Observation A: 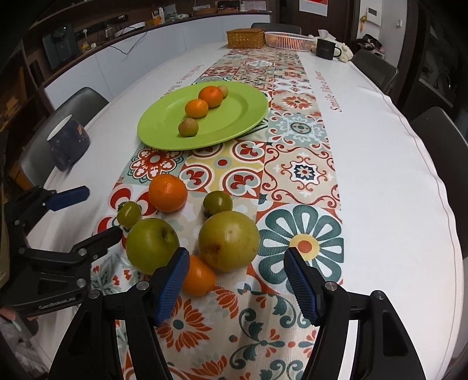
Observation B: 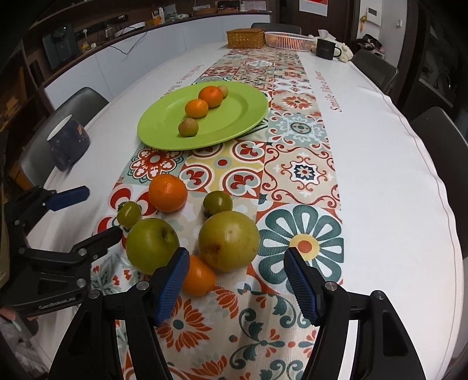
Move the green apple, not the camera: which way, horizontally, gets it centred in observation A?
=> right
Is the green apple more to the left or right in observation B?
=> left
